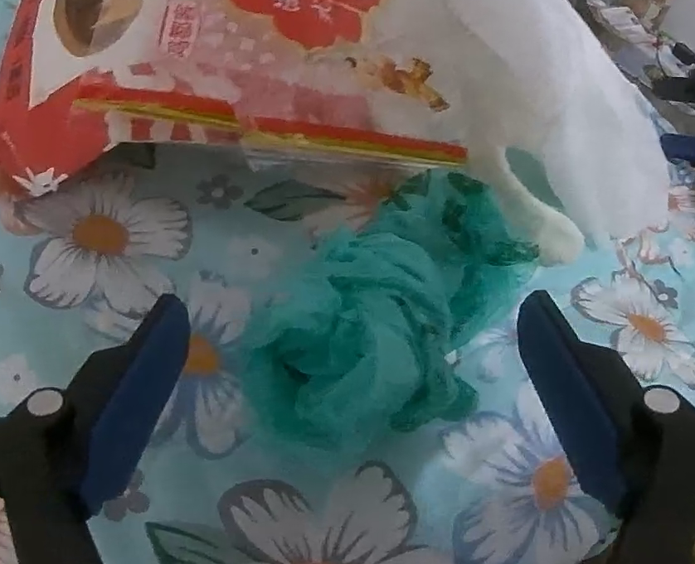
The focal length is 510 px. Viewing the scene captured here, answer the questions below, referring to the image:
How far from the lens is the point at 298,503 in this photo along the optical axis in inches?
5.44

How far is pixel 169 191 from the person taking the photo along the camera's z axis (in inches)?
7.26

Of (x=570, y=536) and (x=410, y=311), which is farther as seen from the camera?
(x=570, y=536)

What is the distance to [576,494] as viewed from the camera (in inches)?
5.72

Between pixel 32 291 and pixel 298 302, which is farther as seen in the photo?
pixel 32 291

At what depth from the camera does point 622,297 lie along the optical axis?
0.199m

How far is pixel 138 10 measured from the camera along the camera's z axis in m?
0.129

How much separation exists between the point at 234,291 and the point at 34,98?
0.306 ft

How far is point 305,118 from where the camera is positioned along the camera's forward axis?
142 mm

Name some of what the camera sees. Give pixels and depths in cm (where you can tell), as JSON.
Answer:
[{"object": "bunched teal mesh net", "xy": [370, 330]}, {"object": "red-and-white snack bag", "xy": [220, 7], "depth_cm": 13.4}, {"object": "white paper sheet", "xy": [561, 90]}]

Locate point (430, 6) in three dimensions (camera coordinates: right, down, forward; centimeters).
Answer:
(3.0, -9.7, 16.0)

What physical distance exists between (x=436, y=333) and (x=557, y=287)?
0.097 metres

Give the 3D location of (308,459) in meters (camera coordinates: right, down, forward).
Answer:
(-0.011, 0.053, 0.145)

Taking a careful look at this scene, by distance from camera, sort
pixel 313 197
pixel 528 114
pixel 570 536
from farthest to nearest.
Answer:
pixel 313 197
pixel 528 114
pixel 570 536

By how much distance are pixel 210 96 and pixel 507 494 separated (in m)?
0.148

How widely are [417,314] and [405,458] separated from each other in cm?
5.6

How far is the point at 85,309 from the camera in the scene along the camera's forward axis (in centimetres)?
15.6

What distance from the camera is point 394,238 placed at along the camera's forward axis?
137 millimetres
